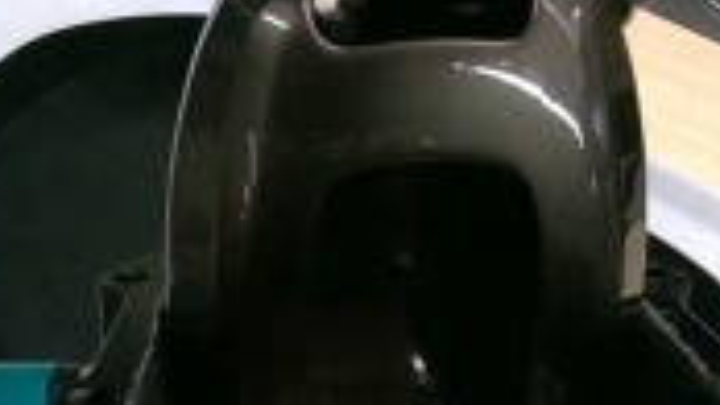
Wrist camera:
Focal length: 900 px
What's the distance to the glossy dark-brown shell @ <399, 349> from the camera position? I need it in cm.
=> 8.3 centimeters
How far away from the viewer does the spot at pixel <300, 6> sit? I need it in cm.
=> 7.7 centimeters
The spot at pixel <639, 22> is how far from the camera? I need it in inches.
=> 16.0 inches
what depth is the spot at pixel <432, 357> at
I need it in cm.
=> 8.4 centimeters
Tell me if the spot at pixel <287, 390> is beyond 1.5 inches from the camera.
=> yes
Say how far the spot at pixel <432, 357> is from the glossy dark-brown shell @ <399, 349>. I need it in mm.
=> 3 millimeters
